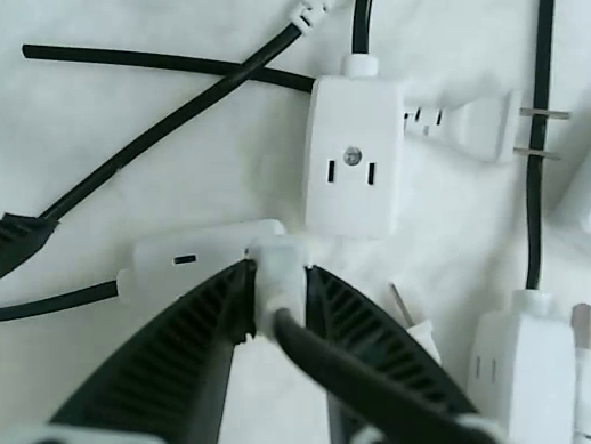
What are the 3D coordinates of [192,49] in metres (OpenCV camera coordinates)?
(-0.037, -0.061, 0.182)

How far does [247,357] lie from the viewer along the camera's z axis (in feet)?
0.574

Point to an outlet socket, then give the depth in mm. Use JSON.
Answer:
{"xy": [355, 159], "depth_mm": 158}

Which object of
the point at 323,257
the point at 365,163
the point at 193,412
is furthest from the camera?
the point at 323,257

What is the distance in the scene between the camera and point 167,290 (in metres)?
0.175

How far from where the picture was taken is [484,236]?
0.572 ft

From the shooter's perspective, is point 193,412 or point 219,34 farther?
point 219,34

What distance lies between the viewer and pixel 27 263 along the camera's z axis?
0.179 m

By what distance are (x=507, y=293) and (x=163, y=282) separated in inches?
4.50

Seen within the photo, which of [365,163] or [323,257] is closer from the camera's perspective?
[365,163]

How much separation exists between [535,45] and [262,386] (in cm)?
14.8

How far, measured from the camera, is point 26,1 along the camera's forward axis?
7.34 inches

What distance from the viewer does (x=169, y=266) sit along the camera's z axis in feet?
0.577

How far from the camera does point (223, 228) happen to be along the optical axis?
0.577ft

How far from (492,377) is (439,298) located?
0.030m

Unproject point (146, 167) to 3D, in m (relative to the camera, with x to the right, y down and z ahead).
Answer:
(-0.052, -0.019, 0.180)

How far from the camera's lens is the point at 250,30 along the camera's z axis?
182mm

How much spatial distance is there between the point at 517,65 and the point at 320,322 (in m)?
0.122
